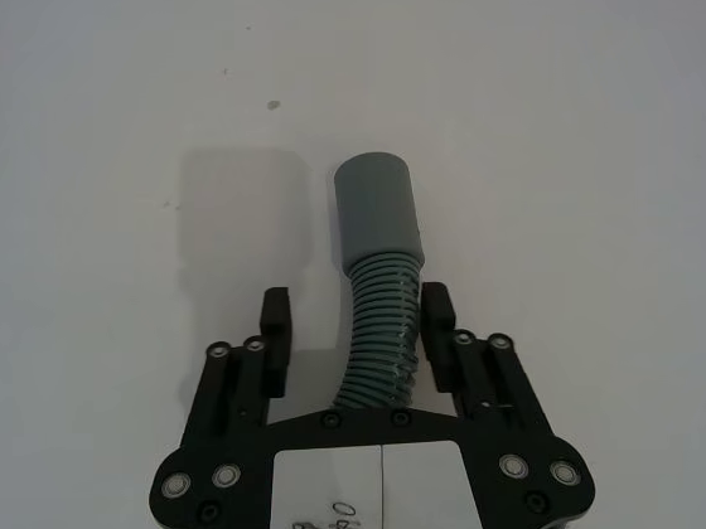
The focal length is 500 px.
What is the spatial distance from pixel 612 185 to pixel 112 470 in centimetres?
19.6

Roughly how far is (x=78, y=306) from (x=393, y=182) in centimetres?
11.0

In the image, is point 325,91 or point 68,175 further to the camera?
point 325,91

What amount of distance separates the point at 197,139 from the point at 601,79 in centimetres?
16.7

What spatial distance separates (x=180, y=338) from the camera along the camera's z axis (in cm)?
15.5

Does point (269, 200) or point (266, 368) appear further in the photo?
point (269, 200)

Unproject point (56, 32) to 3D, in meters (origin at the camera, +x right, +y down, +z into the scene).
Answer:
(-0.120, -0.094, 0.192)

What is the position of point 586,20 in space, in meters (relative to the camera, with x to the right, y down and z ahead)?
(0.104, -0.109, 0.219)

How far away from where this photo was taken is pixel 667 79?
21.1cm

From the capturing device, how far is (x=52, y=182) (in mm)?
169

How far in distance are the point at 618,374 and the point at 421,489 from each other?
3.77 inches

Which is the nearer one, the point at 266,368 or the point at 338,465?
the point at 338,465

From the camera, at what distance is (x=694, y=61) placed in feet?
0.710

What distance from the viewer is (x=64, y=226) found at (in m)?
0.164

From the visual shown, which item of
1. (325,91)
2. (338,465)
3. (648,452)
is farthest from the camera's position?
(325,91)

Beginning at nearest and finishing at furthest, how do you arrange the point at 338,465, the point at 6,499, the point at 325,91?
the point at 338,465 → the point at 6,499 → the point at 325,91

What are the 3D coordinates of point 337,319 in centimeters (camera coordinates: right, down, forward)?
(-0.5, 1.8, 16.2)

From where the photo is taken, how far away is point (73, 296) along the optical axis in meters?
0.156

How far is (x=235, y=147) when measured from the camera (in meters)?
0.181

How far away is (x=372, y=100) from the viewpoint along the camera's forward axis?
19.4 centimetres

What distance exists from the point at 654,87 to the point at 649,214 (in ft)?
0.205

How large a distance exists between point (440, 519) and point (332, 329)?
0.074 metres

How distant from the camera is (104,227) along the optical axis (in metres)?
0.165
